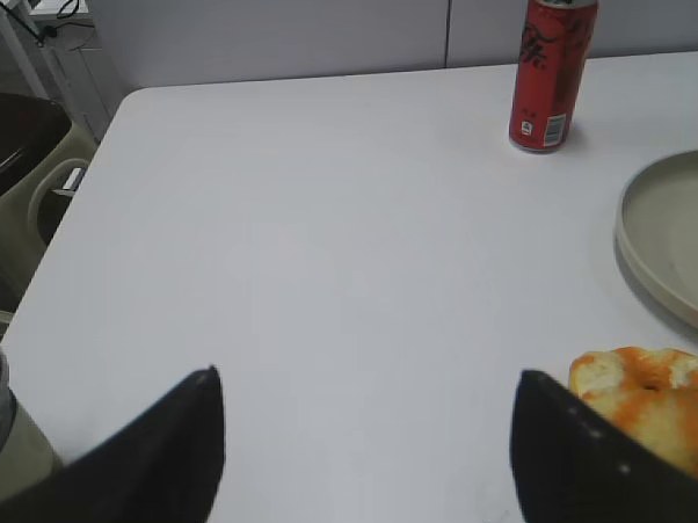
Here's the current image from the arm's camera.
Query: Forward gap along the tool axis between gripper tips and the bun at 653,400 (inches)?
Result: 5.8 in.
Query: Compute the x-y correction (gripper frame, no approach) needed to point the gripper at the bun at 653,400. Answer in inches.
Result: 5.8 in to the right and 3.7 in down.
